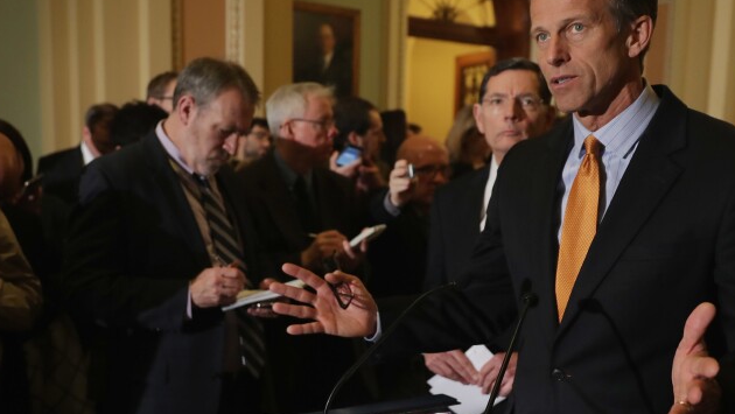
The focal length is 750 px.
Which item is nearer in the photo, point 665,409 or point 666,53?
point 665,409

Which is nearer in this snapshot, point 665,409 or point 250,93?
point 665,409

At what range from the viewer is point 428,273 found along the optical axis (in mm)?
2440

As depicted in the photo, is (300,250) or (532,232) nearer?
(532,232)

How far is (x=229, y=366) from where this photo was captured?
2247 millimetres

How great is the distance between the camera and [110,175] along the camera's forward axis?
210 cm

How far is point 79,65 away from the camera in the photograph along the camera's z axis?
515 cm

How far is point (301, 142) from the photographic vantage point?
3033 millimetres

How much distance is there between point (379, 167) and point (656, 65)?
231 inches

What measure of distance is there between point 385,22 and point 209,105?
18.4 feet

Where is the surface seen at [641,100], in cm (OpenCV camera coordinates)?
(49, -19, 136)

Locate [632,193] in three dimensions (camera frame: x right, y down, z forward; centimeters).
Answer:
(45, -2, 128)

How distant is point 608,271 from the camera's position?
4.13 ft

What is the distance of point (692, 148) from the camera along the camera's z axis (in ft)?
4.24

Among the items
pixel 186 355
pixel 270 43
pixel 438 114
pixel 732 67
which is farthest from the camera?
pixel 438 114

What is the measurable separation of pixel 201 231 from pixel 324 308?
0.91 metres

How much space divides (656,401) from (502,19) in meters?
8.39

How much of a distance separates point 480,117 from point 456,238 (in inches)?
17.2

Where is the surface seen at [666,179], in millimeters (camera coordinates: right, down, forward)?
(505, -47, 1272)

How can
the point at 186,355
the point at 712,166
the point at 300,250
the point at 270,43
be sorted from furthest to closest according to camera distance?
1. the point at 270,43
2. the point at 300,250
3. the point at 186,355
4. the point at 712,166

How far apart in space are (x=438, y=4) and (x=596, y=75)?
25.5 feet

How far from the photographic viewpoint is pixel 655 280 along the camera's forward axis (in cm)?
124

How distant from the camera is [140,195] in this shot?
6.90 feet
